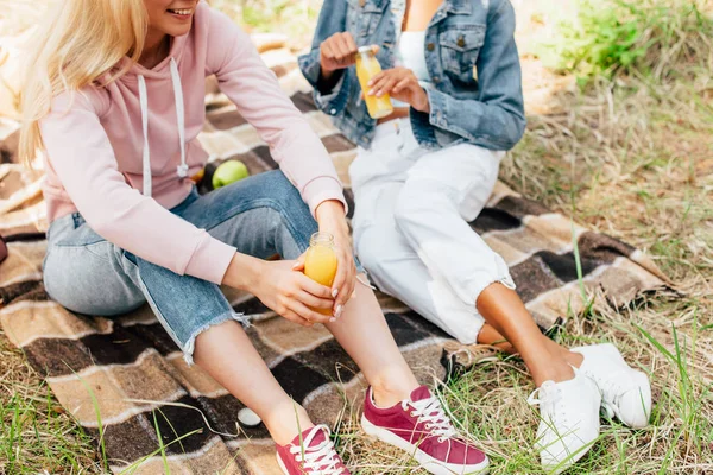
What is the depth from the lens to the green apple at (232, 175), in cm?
300.4
